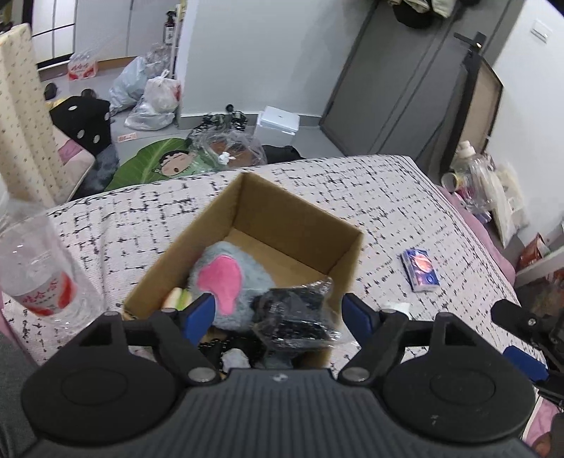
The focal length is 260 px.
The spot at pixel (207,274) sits 22.8 cm from the camera.
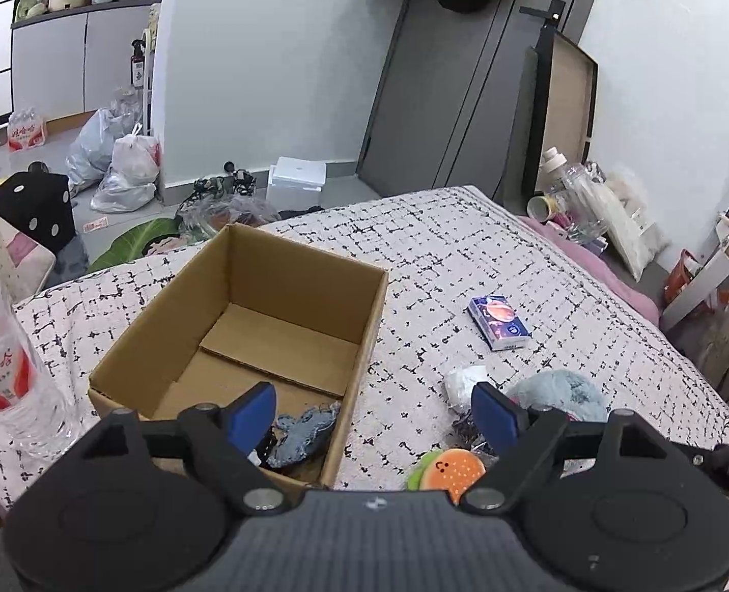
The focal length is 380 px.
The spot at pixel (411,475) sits 25.6 cm from the camera.
